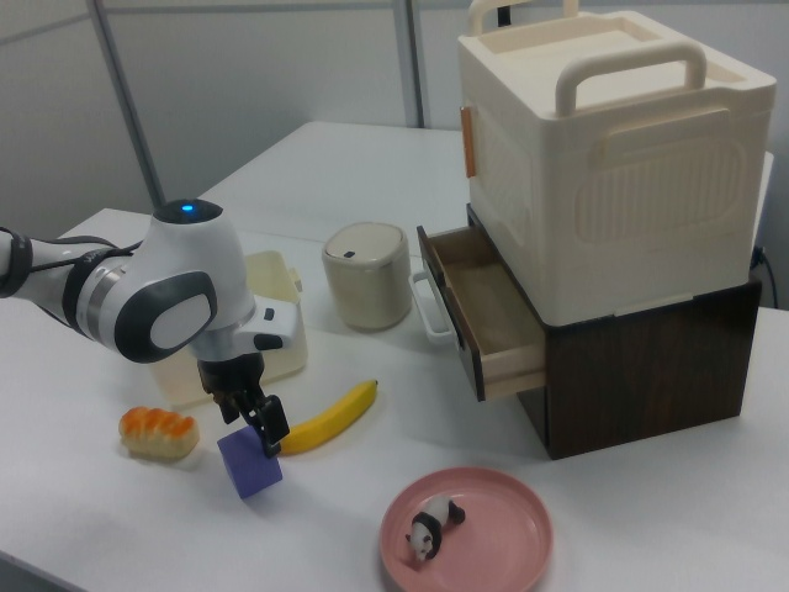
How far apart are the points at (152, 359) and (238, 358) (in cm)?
13.1
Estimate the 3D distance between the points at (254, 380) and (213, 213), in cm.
22.3
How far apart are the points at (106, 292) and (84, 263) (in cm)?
5.8
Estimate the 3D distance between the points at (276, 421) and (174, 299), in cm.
23.3
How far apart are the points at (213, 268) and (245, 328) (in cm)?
8.8
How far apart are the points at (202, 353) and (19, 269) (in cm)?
20.9
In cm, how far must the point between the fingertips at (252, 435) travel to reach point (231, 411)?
4.6
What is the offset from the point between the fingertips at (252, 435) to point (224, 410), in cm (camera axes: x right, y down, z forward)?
-3.7, -3.3, 0.7
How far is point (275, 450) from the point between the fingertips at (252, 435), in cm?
5.6
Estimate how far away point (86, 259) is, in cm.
76.6
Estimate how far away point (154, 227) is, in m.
0.755
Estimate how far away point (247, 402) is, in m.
0.901
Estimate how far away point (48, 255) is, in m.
0.752
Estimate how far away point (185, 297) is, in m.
0.740
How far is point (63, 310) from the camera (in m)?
0.767
